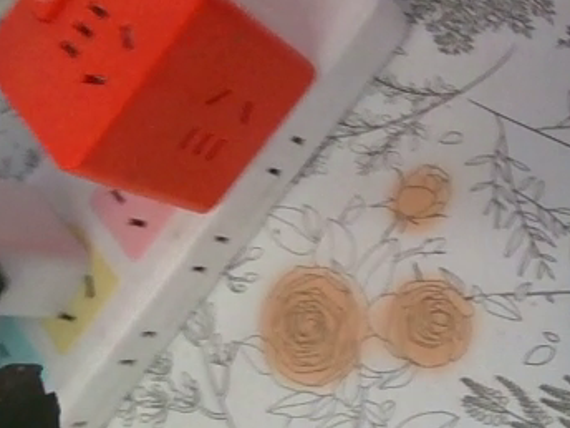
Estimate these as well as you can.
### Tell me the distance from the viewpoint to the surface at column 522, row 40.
roughly 21.6 centimeters

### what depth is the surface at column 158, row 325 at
roughly 25.0 centimeters

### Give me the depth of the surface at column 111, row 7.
roughly 18.2 centimeters

